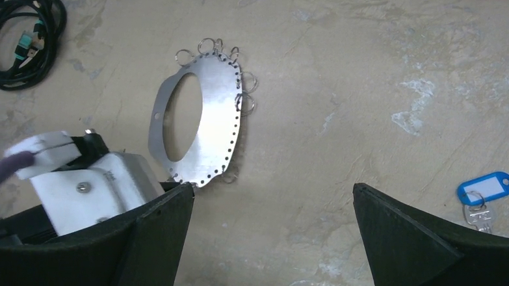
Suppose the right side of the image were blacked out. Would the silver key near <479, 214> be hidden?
yes

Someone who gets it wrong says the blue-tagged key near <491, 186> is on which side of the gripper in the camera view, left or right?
left

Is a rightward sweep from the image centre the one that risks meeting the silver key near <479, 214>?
yes

